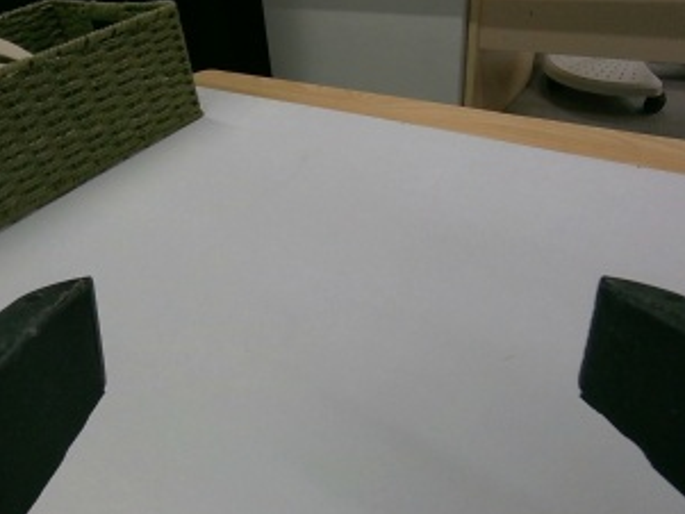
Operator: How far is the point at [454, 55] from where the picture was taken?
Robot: 1.479m
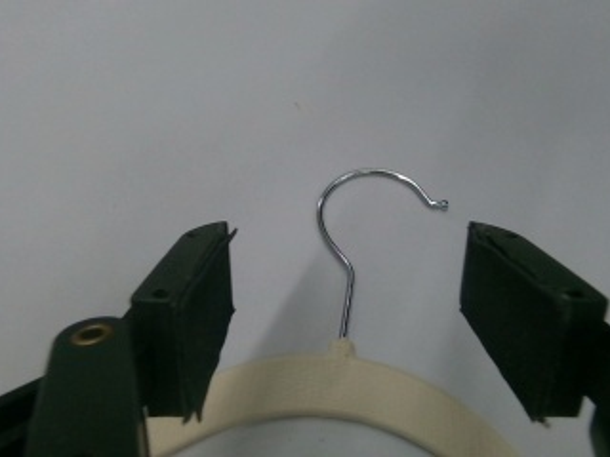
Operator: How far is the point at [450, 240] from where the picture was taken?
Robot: 0.161m
